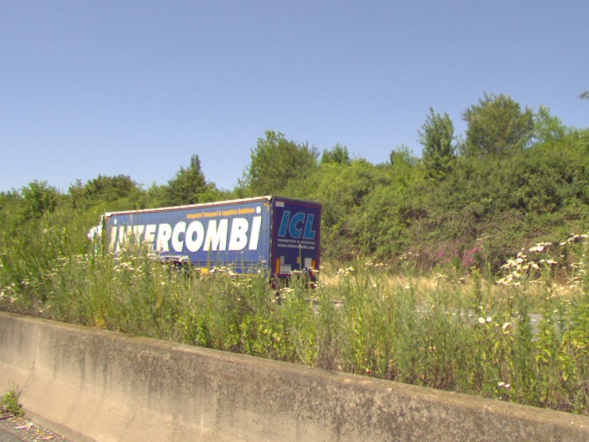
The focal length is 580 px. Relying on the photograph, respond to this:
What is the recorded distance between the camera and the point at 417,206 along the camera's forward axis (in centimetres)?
3184

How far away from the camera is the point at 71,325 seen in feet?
19.4

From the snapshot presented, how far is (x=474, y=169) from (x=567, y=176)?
5.29 metres

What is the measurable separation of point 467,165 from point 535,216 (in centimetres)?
578

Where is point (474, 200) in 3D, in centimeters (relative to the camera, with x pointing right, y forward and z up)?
(957, 2997, 109)

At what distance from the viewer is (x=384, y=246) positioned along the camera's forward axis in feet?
102

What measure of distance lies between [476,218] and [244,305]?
25962 mm

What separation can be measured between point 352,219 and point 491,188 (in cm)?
1041

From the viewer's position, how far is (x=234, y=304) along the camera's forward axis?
4.55m

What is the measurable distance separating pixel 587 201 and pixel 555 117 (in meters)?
9.00

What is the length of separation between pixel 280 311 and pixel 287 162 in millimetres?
40602

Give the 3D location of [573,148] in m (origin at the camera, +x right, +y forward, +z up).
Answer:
(14.57, 28.96, 3.74)

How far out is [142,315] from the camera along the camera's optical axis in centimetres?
519

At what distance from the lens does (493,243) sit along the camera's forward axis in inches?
1019

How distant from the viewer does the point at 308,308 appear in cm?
476

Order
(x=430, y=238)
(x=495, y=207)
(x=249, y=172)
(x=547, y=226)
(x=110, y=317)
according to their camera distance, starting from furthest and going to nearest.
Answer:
(x=249, y=172), (x=430, y=238), (x=495, y=207), (x=547, y=226), (x=110, y=317)

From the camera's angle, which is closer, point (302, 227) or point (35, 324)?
point (35, 324)

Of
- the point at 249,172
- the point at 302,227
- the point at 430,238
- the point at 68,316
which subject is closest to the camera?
the point at 68,316

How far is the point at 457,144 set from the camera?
35.0m

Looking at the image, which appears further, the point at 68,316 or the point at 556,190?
the point at 556,190

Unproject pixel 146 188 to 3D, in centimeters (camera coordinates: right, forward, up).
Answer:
(-1473, 6163, 318)

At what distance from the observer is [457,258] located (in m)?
27.1
